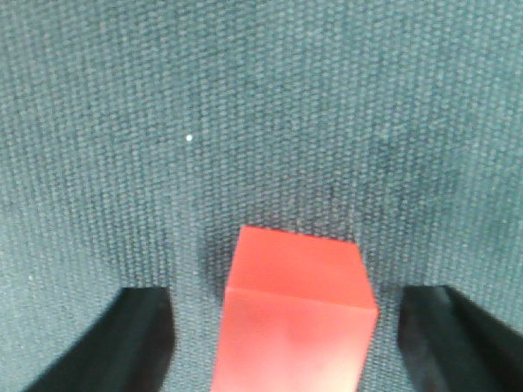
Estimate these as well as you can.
distance from fingertips to the magnetic block? Reply in plain English.

Something like 22 mm.

